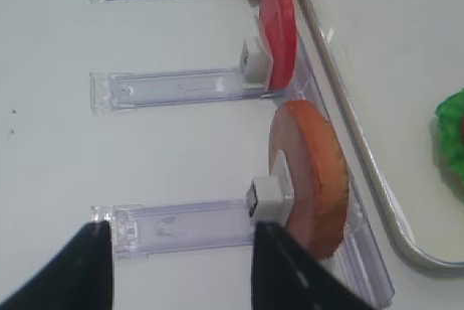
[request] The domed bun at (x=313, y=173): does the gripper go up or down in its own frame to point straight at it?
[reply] down
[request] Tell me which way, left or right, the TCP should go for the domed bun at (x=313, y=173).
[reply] right
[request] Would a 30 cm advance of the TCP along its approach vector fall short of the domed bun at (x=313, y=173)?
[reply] no
